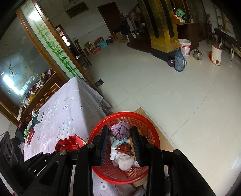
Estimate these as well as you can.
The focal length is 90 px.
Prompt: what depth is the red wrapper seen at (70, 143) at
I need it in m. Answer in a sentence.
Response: Seen from the camera, the red wrapper seen at (70, 143) lies at a depth of 0.151 m.

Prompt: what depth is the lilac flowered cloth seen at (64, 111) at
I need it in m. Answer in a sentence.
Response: Seen from the camera, the lilac flowered cloth seen at (64, 111) lies at a depth of 0.468 m.

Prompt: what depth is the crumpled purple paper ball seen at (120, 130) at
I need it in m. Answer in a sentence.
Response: Seen from the camera, the crumpled purple paper ball seen at (120, 130) lies at a depth of 0.116 m.

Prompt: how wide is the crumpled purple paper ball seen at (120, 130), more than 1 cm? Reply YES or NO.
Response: YES

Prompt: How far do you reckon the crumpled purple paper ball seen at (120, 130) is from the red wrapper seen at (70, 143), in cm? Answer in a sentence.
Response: The crumpled purple paper ball seen at (120, 130) and the red wrapper seen at (70, 143) sit about 10.9 cm from each other.

